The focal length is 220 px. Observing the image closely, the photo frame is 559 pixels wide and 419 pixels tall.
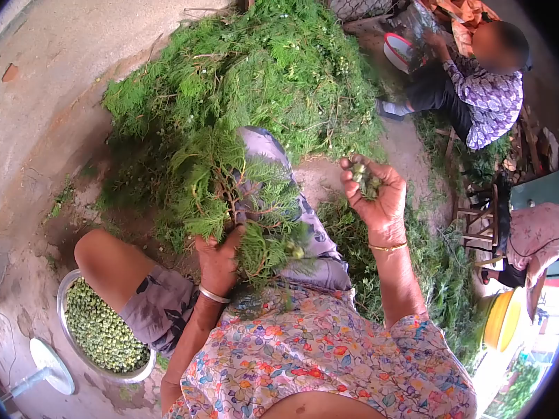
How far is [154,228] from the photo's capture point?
0.667m

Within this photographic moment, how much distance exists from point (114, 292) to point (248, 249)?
250 mm

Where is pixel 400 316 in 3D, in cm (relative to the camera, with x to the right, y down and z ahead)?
(21.2, 18.2, 29.4)

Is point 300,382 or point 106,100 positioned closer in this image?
point 300,382

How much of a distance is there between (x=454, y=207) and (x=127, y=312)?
58.37 inches

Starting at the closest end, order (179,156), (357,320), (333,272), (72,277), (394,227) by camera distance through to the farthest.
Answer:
(357,320), (394,227), (333,272), (179,156), (72,277)

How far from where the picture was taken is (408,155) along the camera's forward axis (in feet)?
3.043

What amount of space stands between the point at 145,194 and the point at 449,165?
1586 mm

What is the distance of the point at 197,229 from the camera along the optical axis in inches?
10.95

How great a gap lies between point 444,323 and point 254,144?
45.84 inches

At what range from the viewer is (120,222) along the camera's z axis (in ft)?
2.140

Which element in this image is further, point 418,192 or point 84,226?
point 418,192

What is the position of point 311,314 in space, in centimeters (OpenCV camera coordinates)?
(4.5, 13.8, 25.9)

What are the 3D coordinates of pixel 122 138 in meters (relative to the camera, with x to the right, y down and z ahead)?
(-0.622, -0.286, 0.658)

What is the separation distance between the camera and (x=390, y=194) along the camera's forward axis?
0.277 metres

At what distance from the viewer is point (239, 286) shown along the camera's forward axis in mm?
339

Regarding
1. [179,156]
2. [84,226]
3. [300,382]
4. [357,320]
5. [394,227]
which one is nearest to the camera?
[300,382]

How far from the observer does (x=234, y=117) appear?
62.5cm

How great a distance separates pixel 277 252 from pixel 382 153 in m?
0.809

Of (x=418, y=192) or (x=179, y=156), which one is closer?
(x=179, y=156)

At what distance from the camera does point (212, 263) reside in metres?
0.288

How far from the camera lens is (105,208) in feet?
2.102

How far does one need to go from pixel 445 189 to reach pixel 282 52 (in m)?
1.098
